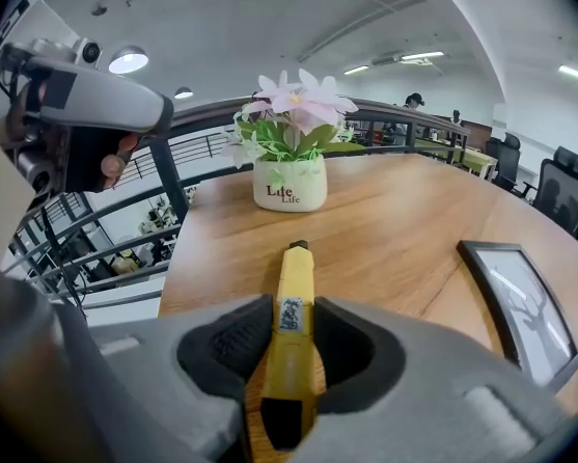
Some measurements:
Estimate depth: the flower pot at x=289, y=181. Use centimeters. 21.7 cm
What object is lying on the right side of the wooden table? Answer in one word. frame
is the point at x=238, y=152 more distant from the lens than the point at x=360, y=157 no
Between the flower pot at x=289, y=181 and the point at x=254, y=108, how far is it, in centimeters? 10.5 cm
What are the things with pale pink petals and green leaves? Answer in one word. flowers
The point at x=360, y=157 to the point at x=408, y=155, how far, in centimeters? 31.7 cm
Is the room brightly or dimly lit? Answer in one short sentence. The room is brightly lit.
